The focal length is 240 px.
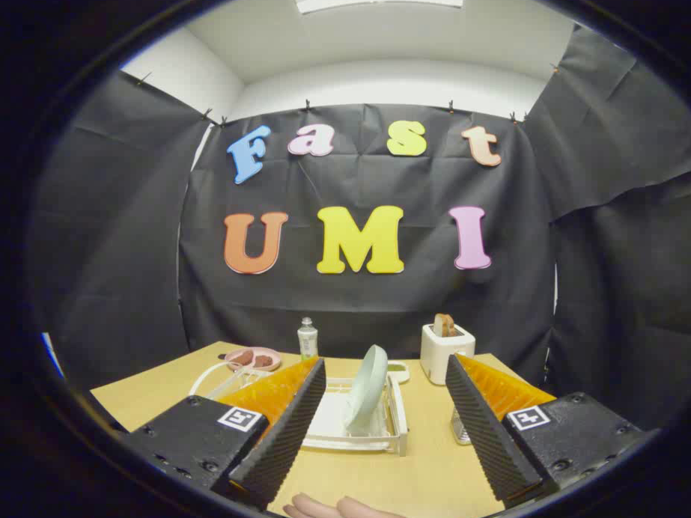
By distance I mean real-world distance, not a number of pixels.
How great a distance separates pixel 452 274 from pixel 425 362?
1.362 ft

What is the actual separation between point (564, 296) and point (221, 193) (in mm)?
1649

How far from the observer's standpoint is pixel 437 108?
974mm

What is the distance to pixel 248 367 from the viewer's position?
2.154 feet

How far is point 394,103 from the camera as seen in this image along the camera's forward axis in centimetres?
101.8

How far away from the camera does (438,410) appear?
1.354ft

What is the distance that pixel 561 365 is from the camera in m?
0.601

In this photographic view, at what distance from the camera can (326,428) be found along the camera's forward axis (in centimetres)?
35.4

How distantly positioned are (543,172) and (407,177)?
684mm

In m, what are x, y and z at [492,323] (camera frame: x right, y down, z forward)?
(0.593, 0.309, 0.826)

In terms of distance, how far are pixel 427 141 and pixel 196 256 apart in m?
1.246

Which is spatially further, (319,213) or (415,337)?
(319,213)

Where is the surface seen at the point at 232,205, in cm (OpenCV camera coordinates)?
(-54.3, -28.5, 102.2)

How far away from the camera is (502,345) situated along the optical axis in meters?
0.796

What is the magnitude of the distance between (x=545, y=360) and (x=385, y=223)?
3.430 feet

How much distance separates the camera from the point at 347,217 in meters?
0.960

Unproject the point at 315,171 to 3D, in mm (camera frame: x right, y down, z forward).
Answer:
(-145, -441, 996)

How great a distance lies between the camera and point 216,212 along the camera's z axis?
101.3cm

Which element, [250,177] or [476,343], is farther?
[250,177]

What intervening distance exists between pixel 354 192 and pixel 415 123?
0.535m

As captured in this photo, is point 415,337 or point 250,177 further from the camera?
point 250,177
